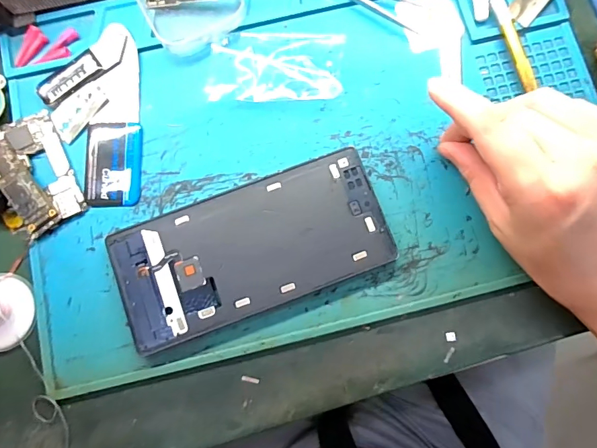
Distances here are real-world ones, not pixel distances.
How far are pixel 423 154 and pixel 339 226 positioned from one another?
7.4 cm

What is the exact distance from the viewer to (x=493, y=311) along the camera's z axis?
0.831ft

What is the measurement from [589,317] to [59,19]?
0.372 metres

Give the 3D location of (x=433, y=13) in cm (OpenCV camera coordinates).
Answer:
(9.2, -14.4, 27.4)

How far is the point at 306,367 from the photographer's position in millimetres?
253

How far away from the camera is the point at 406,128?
0.880ft

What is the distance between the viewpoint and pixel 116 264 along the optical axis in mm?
253

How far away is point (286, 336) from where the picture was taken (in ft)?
0.834

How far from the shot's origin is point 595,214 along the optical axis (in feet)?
0.614

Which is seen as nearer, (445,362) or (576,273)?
(576,273)

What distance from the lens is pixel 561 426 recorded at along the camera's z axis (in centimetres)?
102.5

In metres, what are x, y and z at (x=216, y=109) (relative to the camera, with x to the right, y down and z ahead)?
(-0.053, -0.075, 0.270)

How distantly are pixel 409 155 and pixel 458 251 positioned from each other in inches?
2.67

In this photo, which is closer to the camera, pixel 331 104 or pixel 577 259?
pixel 577 259

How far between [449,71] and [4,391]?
13.48 inches

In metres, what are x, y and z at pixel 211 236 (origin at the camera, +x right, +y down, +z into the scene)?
(-0.052, 0.007, 0.253)

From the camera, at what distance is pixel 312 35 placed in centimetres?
26.7

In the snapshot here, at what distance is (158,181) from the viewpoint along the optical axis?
0.266m

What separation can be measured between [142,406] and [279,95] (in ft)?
0.678

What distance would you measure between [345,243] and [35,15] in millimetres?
255
